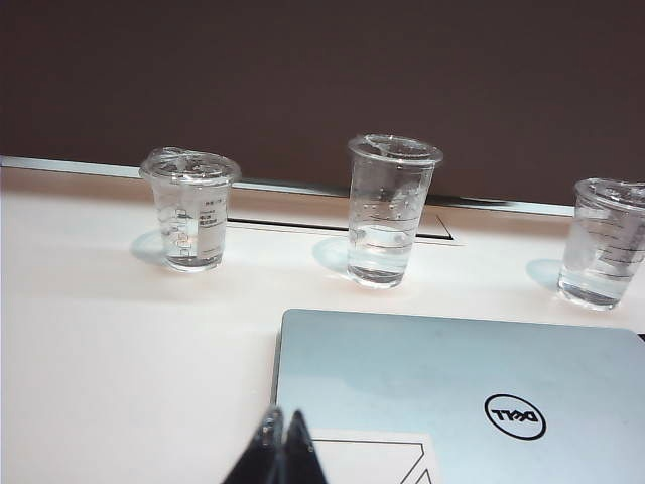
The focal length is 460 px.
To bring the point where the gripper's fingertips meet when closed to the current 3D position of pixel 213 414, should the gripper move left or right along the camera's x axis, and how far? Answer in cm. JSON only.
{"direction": "left", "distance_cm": 7.2}

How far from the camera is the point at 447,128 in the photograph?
2.282 ft

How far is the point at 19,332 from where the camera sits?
375mm

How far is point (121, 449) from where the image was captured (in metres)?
0.28

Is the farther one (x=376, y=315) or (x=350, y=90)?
(x=350, y=90)

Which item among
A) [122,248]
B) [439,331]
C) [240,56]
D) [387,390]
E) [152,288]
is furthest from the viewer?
[240,56]

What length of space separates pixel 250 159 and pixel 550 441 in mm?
562

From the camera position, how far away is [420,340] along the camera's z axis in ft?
1.26

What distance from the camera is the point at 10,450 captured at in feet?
0.91

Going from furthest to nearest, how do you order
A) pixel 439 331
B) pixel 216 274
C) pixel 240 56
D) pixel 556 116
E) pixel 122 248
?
pixel 556 116 → pixel 240 56 → pixel 122 248 → pixel 216 274 → pixel 439 331

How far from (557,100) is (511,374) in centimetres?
48.9

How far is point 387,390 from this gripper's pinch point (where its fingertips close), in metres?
0.24

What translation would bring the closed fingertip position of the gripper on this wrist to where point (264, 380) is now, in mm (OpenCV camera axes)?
(-42, 67, 256)

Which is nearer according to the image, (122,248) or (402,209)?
(402,209)

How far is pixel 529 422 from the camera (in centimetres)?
31.2

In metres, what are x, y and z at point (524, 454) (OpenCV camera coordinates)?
(0.121, 0.132, 0.287)

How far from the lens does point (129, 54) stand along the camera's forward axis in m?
0.64

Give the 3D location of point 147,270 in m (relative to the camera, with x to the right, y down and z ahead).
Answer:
(-0.193, 0.029, 0.482)

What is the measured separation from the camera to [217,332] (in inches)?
15.73

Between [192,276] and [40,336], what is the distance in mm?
146

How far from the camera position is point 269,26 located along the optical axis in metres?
0.63

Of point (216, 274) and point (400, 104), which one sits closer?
point (216, 274)

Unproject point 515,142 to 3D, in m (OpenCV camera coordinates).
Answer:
(0.283, -0.155, 0.706)

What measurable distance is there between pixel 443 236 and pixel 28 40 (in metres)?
0.64

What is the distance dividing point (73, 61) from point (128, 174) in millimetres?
175

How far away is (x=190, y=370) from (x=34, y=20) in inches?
22.31

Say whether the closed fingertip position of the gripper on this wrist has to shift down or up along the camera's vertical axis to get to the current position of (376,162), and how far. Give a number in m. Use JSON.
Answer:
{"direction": "up", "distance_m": 0.114}
